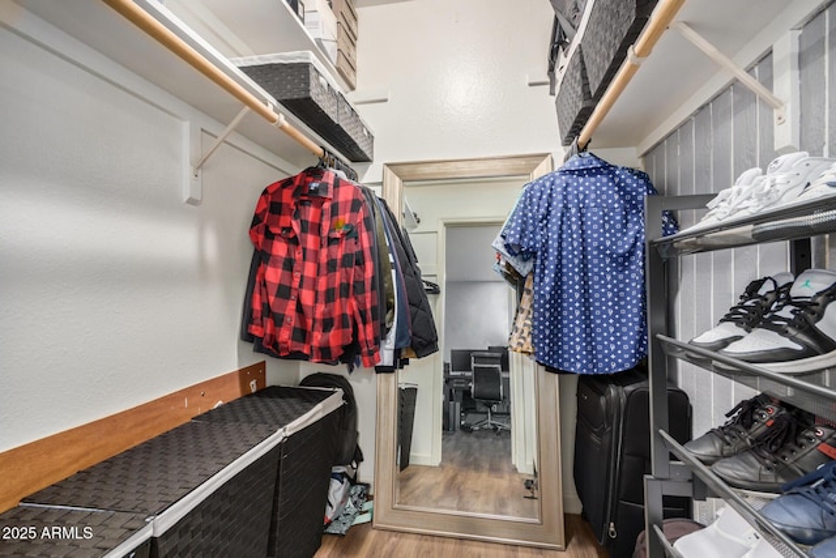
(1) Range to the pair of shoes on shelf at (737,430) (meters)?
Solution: The pair of shoes on shelf at (737,430) sits 0.960m from the camera.
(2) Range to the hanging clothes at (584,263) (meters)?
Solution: The hanging clothes at (584,263) sits 1.548m from the camera.
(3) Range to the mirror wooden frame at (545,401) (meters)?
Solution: The mirror wooden frame at (545,401) sits 1.778m from the camera.
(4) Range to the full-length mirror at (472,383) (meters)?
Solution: The full-length mirror at (472,383) sits 1.934m from the camera.
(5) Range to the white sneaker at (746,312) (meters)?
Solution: The white sneaker at (746,312) sits 0.948m from the camera.
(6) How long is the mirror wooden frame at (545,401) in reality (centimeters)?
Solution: The real-world length of the mirror wooden frame at (545,401) comes to approximately 154.6cm.
